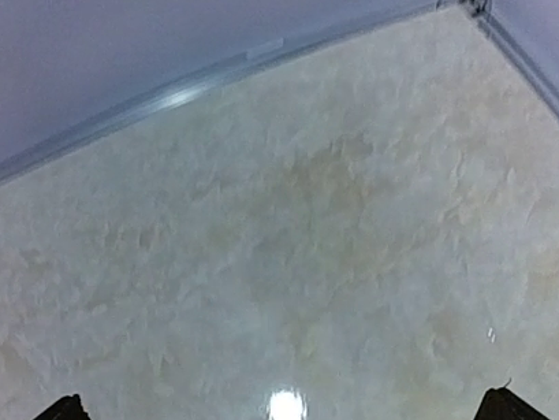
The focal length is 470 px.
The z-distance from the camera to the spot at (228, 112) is 17.6 inches.
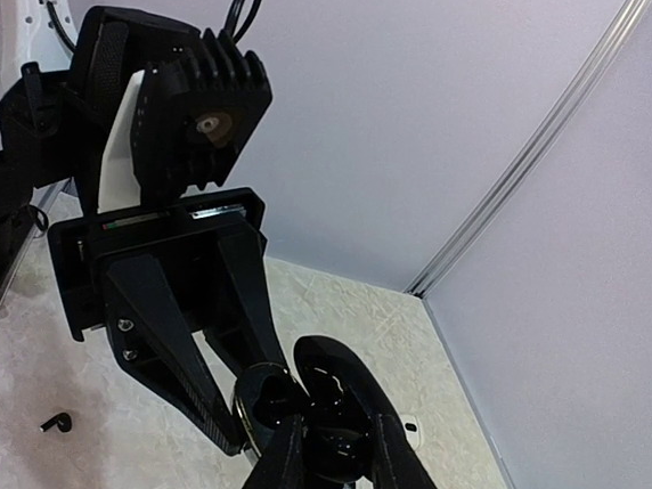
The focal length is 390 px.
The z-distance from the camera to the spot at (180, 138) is 4.2 inches.
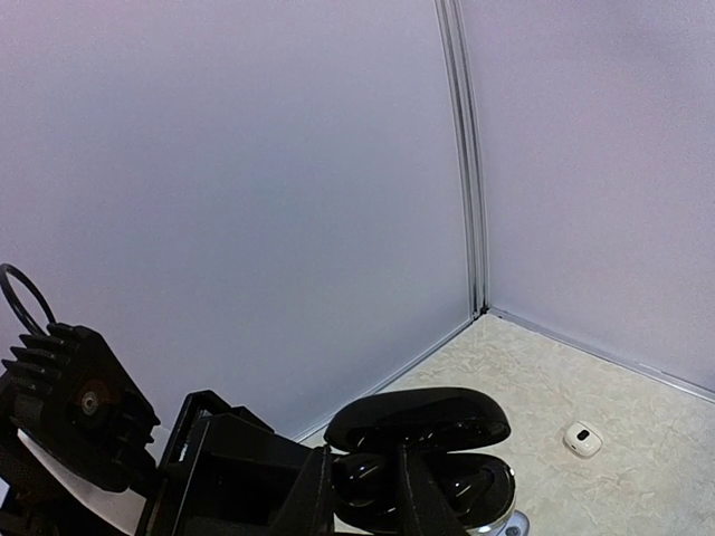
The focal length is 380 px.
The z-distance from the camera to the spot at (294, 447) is 5.1 inches.
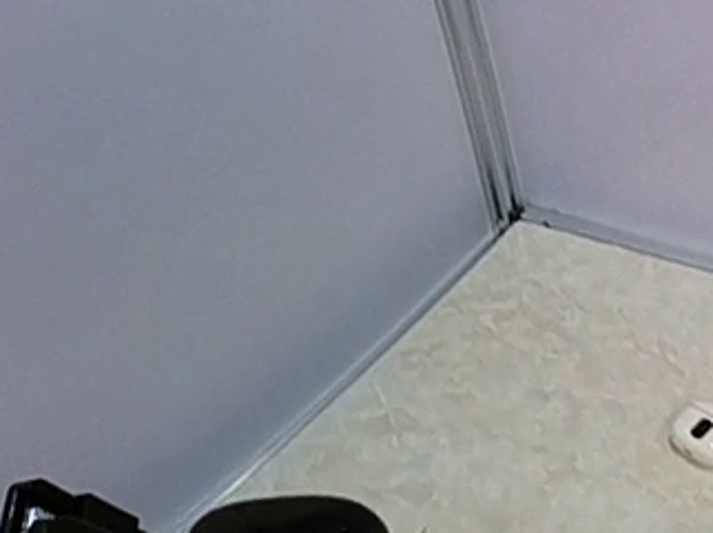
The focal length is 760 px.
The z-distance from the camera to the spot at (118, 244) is 22.2 inches.
